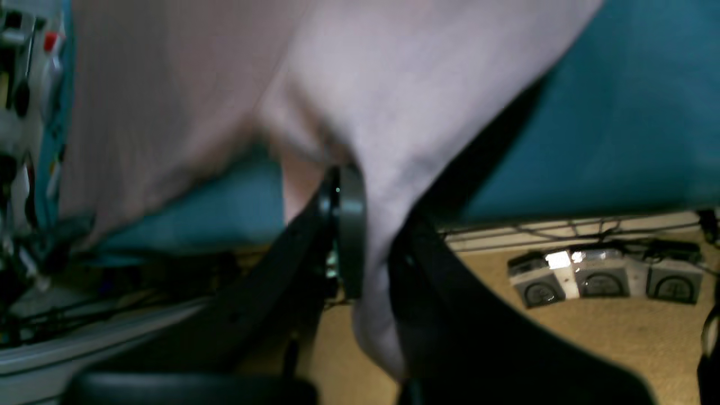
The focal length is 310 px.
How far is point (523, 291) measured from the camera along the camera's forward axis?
2.846ft

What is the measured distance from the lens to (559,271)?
82.4 centimetres

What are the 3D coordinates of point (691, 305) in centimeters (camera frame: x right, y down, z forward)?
(76.1, 23.6, 69.6)

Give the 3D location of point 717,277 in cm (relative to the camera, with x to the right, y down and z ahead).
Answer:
(79.1, 16.5, 66.7)

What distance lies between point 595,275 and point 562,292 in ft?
0.296

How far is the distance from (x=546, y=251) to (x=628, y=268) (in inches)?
6.92

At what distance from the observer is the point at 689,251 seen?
68.9 cm

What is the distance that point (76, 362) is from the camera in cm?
25.6

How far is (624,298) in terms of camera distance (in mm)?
758

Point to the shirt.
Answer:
(365,84)

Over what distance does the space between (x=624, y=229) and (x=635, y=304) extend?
186mm

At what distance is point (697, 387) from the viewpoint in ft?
2.244

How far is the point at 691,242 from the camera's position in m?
0.693

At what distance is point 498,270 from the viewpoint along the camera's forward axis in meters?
0.934
